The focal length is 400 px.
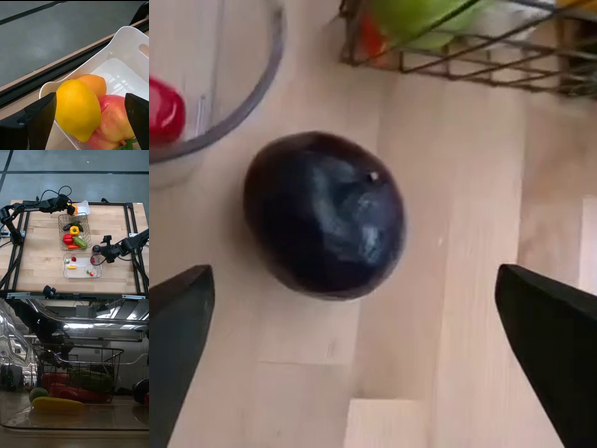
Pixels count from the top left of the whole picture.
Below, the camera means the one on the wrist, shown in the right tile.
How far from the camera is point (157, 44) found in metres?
0.165

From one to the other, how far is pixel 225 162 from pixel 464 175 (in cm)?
12.9

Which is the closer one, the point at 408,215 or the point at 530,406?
the point at 408,215

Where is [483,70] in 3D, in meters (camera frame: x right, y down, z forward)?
(0.061, -0.087, 0.240)

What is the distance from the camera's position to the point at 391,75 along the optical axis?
21.7cm

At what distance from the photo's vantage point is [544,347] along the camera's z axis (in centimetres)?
9.4

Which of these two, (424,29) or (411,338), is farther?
(411,338)

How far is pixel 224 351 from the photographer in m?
0.167

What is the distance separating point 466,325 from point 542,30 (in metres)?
0.184

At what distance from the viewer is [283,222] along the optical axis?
0.449ft

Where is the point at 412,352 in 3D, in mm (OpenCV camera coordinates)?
(19, 65, 208)

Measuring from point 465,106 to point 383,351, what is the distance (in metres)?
0.141

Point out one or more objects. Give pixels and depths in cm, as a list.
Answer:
- dark purple round fruit (324,214): 13.9 cm

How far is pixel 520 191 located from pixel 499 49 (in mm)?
84

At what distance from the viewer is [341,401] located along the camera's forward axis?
189 mm

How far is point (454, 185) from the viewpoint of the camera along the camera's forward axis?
0.228 meters

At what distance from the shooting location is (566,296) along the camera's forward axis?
0.092 meters

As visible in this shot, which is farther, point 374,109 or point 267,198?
point 374,109
